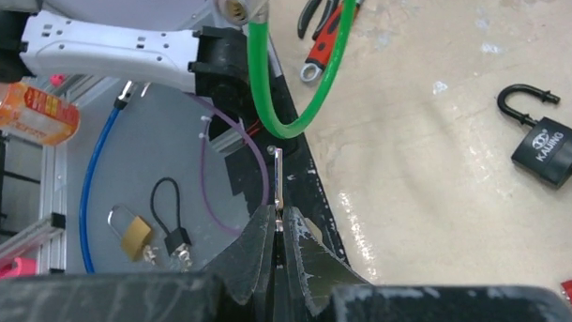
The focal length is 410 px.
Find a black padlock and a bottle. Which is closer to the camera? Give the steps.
Black padlock: at (552, 149), depth ≈ 37.4 cm
Bottle: at (22, 111), depth ≈ 75.0 cm
Depths: 37.4 < 75.0
Closer: black padlock
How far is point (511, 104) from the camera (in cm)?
43.2
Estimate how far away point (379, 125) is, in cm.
50.6
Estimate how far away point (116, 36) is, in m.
0.47
